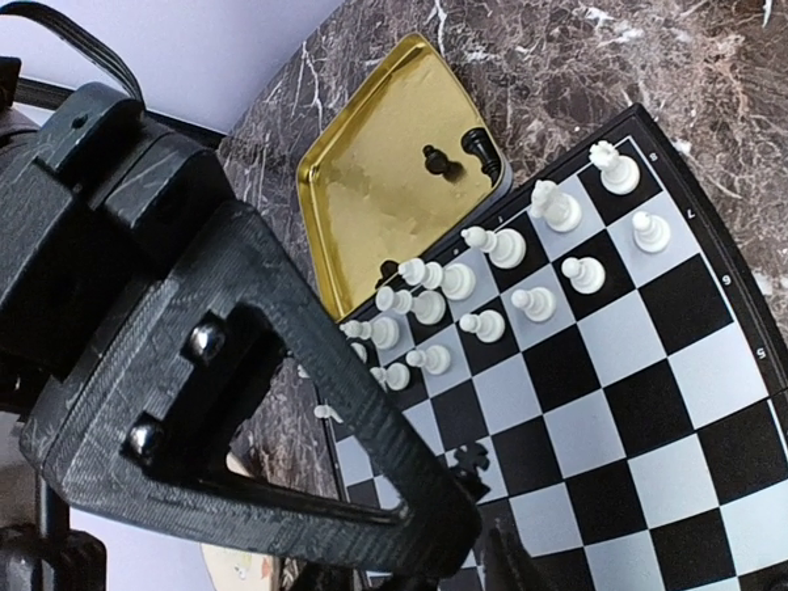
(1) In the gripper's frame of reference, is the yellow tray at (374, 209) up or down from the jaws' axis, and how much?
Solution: It's 2.7 centimetres up.
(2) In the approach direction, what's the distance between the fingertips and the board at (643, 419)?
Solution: Around 7.0 centimetres to go.
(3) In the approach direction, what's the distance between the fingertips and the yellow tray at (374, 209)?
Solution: Around 26.6 centimetres to go.
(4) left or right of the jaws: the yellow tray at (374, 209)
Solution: Confirmed: left.
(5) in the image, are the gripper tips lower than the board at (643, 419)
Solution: Yes.
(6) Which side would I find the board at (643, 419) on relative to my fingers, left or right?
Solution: Right, that's it.
